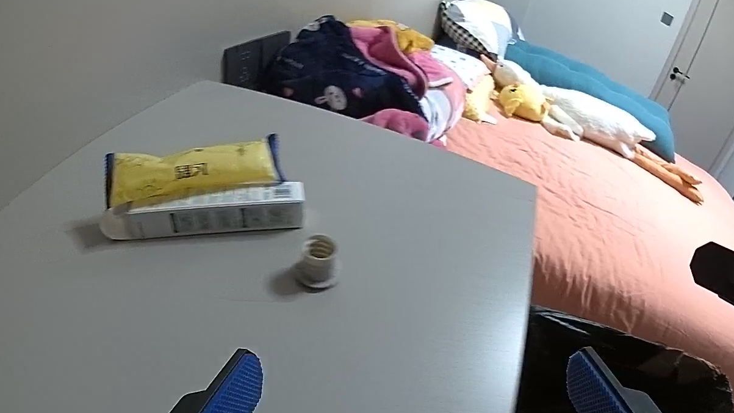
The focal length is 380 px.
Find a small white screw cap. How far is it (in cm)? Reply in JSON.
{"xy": [317, 265], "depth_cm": 23.7}
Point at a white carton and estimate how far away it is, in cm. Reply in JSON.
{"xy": [213, 219], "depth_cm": 24.9}
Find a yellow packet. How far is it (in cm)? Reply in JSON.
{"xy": [195, 167], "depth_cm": 23.3}
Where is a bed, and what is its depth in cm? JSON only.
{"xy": [628, 247], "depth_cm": 93.4}
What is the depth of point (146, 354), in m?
0.18
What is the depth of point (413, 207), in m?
0.34
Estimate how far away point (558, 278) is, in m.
0.83
